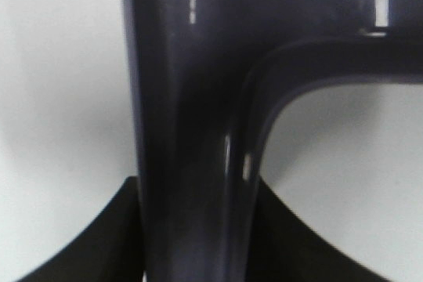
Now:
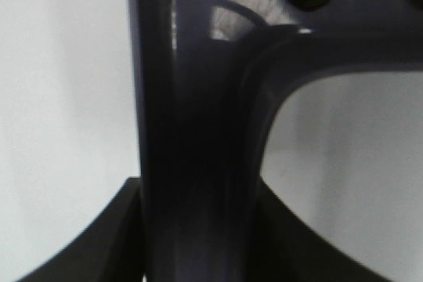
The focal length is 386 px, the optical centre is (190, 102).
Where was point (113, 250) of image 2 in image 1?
on the gripper
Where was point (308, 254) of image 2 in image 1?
on the gripper
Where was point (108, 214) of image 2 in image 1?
on the gripper
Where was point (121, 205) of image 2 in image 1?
on the gripper
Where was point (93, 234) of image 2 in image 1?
on the gripper
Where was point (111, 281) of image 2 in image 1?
on the gripper
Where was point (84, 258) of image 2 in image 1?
on the gripper
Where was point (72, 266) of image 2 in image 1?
on the gripper
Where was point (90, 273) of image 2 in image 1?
on the gripper
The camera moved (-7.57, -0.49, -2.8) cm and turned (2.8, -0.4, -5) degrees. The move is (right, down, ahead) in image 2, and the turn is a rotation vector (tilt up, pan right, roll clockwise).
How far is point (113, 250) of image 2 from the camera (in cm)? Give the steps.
Match in image 1: it moves with the camera, so can't triangulate
Depth ≈ 7.8 cm
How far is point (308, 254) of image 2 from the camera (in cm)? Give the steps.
Match in image 1: it moves with the camera, so can't triangulate
Depth ≈ 7.6 cm
